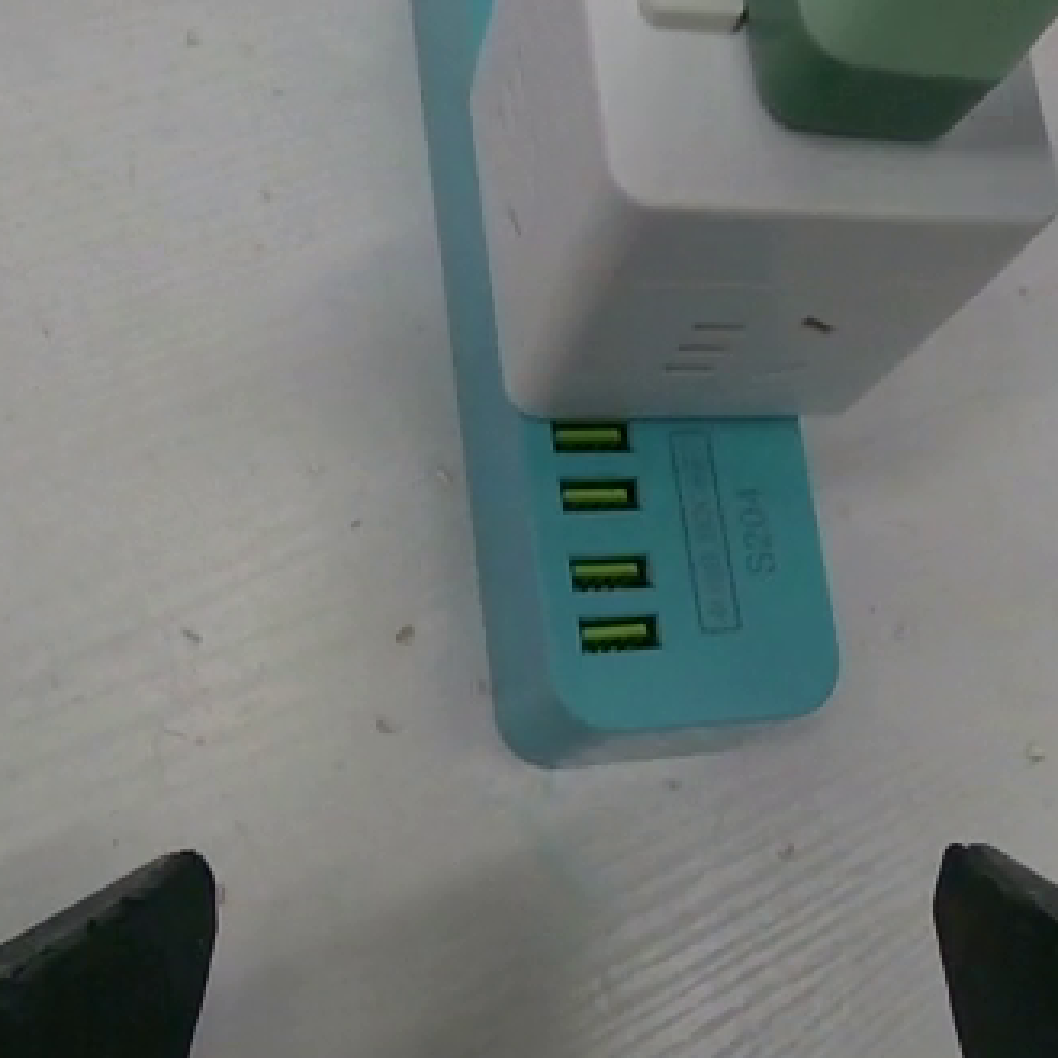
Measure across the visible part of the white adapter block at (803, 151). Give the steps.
Physical size ≈ 7.5 cm
Edges: (480, 151), (1049, 151)
Apparent size = 1049 - 480 = 569 px
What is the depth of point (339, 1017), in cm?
18.9
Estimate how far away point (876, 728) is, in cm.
23.2
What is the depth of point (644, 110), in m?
0.137
